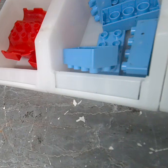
Estimate the camera's range to the bare grey floor at (29, 138).
Around 23 cm
What is the depth value of point (42, 96)?
Around 26 cm
For this image, determine the depth of point (119, 132).
Around 21 cm
Is point (77, 38) further away from the camera than point (134, 38)?
Yes
